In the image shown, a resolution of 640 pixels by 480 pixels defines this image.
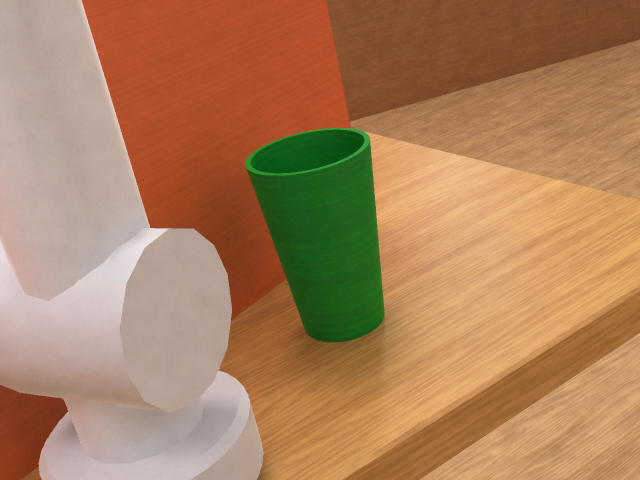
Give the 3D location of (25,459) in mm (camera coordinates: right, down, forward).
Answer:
(-146, 109, 417)

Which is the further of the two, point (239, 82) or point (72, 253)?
point (239, 82)

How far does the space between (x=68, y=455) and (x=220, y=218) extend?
0.18 metres

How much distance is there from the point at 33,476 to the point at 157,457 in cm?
10.1

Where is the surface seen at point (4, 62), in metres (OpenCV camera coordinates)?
(-0.107, -0.060, 0.285)

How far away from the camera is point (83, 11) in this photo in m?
0.31

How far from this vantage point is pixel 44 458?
369 millimetres

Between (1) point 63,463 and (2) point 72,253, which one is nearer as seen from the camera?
(2) point 72,253

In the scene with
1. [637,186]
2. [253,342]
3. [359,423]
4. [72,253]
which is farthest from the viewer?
[637,186]

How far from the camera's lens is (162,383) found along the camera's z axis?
0.33m

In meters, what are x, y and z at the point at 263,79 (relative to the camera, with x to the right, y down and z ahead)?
(-0.035, -0.099, 0.518)

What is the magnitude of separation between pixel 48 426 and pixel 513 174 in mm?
382

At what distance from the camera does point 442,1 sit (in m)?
3.25

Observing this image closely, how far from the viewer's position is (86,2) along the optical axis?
1.359ft

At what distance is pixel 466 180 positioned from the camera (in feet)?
2.12

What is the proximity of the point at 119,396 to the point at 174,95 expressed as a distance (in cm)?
20.0

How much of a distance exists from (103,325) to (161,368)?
0.03 m

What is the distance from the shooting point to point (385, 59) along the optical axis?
3.27m

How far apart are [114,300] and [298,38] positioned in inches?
11.11

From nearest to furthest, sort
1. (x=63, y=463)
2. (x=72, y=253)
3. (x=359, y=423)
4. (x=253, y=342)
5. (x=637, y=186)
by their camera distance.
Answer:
(x=72, y=253)
(x=63, y=463)
(x=359, y=423)
(x=253, y=342)
(x=637, y=186)

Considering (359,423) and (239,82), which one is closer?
(359,423)

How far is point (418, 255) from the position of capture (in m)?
0.55

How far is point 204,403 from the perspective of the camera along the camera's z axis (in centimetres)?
38.2
